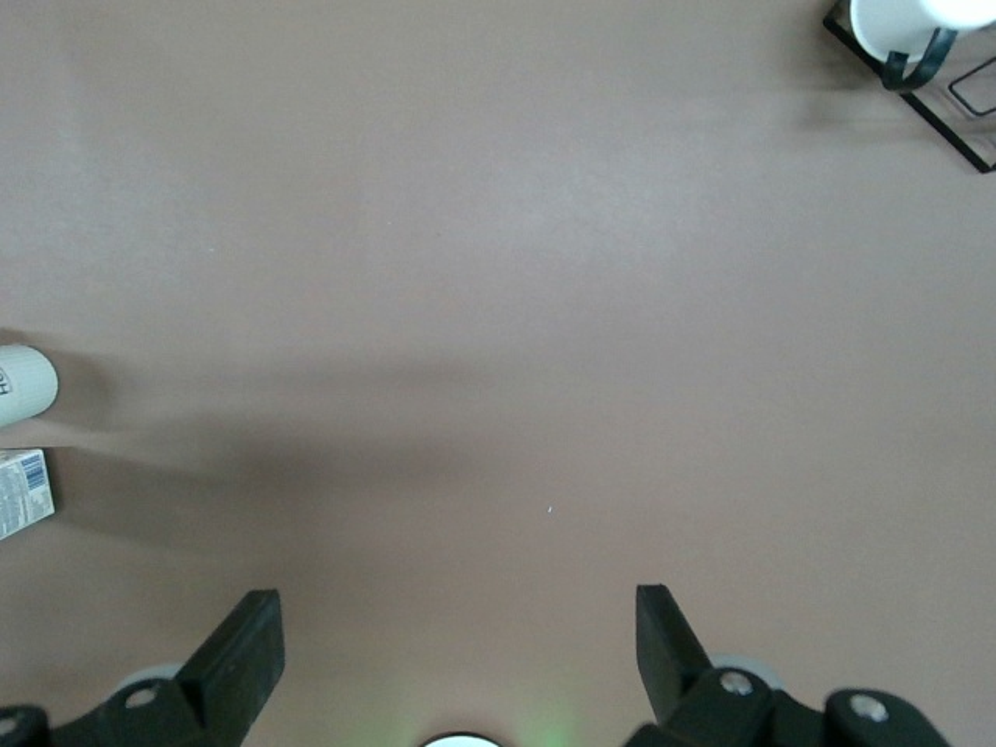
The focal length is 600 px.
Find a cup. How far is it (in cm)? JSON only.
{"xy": [28, 382], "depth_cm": 57.4}
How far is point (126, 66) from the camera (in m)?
0.568
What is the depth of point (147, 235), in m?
0.595
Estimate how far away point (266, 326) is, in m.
0.611
